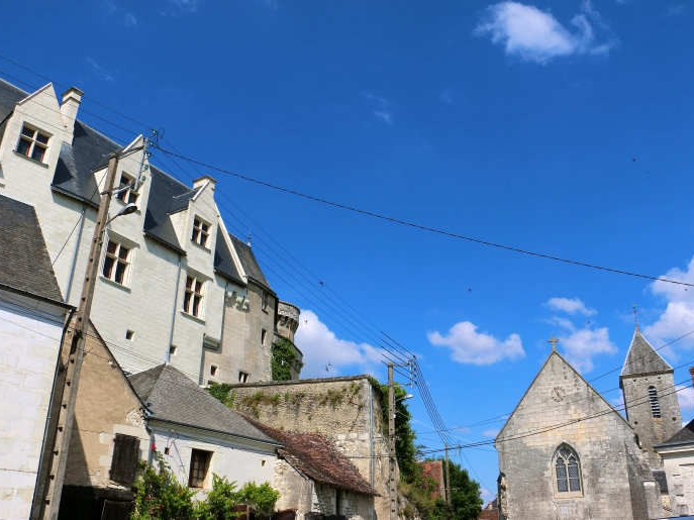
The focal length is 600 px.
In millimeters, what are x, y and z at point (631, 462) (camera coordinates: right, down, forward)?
(11795, 8408, 24488)

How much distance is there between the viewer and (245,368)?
3047 centimetres

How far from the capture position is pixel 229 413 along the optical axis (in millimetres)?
19150

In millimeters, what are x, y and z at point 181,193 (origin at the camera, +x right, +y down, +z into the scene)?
(-8892, -3578, 32101)

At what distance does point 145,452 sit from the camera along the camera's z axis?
14.9 metres

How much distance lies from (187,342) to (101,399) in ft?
40.6

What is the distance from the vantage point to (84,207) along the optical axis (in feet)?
76.4

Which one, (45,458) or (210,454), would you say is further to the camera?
(210,454)

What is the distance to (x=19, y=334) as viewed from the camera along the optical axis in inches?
471

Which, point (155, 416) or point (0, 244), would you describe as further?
point (155, 416)

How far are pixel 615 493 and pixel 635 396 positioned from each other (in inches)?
1454

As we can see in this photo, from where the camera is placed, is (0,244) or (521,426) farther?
(521,426)

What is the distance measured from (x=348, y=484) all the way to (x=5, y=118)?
18260 mm

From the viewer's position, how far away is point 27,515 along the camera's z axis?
36.6ft

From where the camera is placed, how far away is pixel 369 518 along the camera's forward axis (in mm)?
22521

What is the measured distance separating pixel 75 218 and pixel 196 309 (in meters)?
7.35

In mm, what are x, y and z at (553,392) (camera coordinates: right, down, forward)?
(9517, 6112, 27365)

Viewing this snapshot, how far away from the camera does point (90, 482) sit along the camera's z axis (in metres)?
13.5

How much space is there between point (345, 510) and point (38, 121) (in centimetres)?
1818

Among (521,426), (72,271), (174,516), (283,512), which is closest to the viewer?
(174,516)

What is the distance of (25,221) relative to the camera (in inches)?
571

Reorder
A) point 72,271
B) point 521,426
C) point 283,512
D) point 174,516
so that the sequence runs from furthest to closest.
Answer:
point 521,426 → point 72,271 → point 283,512 → point 174,516

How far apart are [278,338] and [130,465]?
20.8 m
